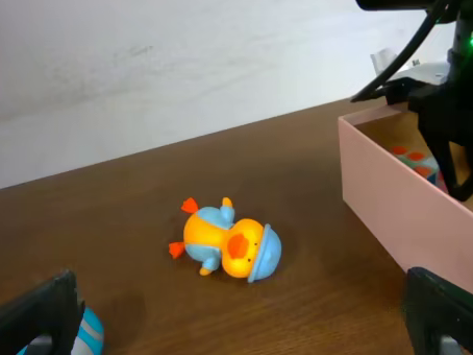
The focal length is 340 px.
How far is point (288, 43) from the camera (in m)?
0.578
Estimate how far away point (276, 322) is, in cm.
27.2
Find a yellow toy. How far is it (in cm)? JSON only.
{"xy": [240, 244], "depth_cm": 29.1}
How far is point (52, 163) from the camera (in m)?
0.597
